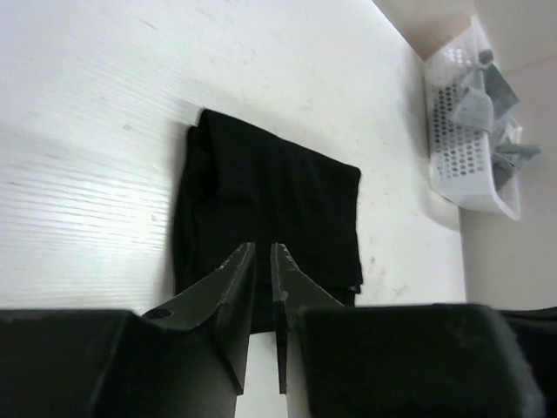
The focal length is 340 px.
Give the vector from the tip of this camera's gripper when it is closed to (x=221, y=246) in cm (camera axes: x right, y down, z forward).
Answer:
(-3.5, 0.9, 11.9)

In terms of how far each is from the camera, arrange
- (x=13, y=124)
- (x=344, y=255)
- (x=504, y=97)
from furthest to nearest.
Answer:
(x=504, y=97)
(x=344, y=255)
(x=13, y=124)

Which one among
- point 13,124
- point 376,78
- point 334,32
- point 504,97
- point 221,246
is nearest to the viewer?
point 13,124

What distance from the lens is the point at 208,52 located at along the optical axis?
292 mm

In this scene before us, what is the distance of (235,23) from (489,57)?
0.467 m

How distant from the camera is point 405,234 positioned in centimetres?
52.0

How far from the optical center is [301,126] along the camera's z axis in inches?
14.61

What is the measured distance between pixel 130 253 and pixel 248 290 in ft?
0.414

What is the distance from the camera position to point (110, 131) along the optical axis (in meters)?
0.225

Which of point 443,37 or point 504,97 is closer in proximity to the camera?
point 504,97

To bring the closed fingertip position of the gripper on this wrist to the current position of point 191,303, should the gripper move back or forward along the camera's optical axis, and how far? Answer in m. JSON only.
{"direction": "back", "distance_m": 0.068}

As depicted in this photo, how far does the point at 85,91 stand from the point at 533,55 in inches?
34.00

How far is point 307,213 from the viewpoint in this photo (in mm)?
337

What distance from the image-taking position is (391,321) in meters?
0.033

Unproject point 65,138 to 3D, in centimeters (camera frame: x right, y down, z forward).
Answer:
(-12.6, -4.6, 20.5)

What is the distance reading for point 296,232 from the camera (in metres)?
0.325

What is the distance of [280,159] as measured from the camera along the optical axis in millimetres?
319

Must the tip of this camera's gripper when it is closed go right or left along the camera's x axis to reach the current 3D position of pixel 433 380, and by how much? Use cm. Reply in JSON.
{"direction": "right", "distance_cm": 1.9}

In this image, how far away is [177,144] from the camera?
26.0 cm

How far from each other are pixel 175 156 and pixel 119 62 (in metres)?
0.074

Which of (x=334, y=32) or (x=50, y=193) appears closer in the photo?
(x=50, y=193)

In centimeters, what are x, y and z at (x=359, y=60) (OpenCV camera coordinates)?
(12.6, -22.2, 48.9)

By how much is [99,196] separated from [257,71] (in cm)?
19.9

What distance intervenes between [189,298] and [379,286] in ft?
1.328

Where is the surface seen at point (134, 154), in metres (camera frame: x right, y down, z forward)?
(-0.095, -0.041, 0.234)

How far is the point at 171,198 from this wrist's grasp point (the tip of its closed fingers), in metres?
0.125

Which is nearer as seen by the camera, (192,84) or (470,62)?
(192,84)
